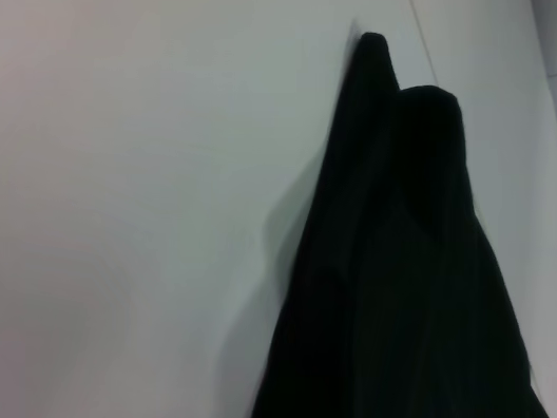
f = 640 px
Input: Give me the depth of point column 183, row 367. Measure in inches. Format: JSON
Output: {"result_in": 6.8}
Input: how far the black shirt at pixel column 413, row 320 from the pale counter at pixel column 117, row 215
Measure in inches. Format: JSON
Output: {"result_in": 7.0}
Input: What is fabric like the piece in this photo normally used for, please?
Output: Fabric is normally used for making clothes or for covering things.
Input: Point column 533, row 262 from point column 46, row 42, distance, in inches? Format: JSON
Output: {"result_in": 26.4}
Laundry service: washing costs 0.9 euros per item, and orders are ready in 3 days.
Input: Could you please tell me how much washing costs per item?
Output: 0.9 euros per item.
Input: What is the distance between point column 548, row 326 and point column 143, row 293, measured point to point, in inches? Format: JSON
Output: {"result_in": 27.3}
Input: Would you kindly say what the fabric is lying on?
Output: On a pale, smooth surface.
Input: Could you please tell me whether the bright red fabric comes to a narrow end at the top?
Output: It does narrow, but it's black, not red.
